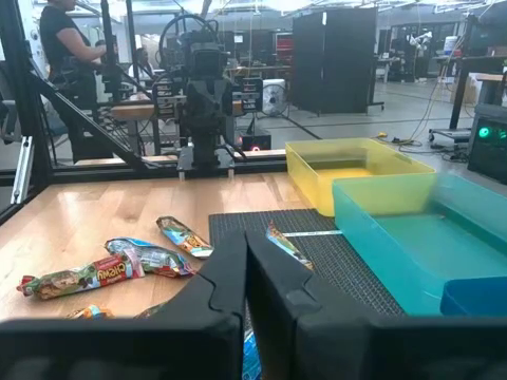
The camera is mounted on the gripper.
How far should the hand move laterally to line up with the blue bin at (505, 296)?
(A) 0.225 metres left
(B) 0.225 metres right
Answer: (B)
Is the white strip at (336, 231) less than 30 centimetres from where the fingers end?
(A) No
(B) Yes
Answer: (A)
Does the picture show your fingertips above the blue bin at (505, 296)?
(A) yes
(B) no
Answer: (A)
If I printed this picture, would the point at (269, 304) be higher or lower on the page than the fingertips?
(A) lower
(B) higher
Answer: (A)
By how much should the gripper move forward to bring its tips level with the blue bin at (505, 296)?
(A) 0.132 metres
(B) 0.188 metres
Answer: (A)
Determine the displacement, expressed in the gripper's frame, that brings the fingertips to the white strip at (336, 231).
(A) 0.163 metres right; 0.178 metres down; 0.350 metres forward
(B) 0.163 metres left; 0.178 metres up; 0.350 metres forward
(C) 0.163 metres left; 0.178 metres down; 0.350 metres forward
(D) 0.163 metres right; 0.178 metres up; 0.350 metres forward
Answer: (A)
